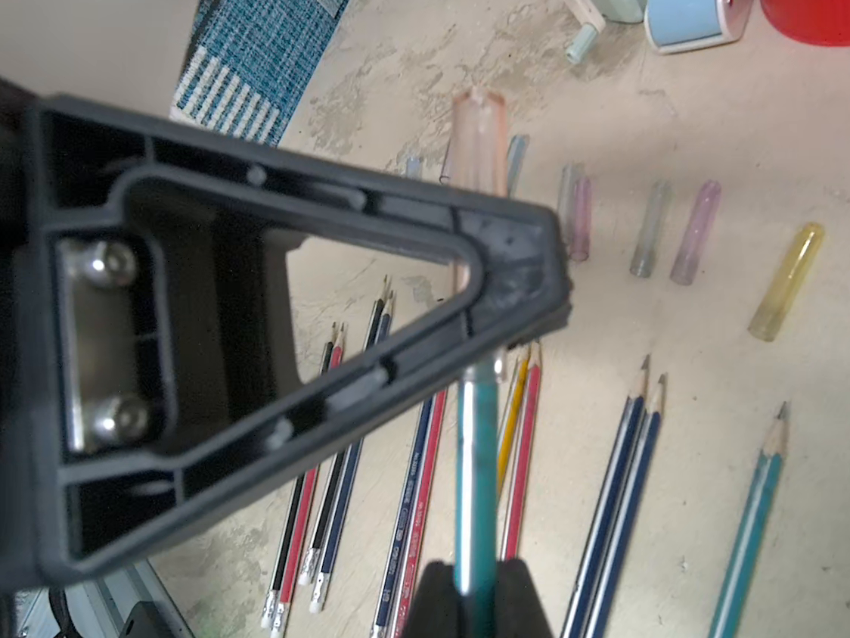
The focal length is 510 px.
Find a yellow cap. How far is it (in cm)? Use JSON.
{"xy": [786, 283], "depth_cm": 20.7}
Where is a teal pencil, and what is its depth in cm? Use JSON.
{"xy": [476, 457], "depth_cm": 8.5}
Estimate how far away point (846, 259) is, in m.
0.201
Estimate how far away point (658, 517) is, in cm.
20.5
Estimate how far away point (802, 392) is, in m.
0.192
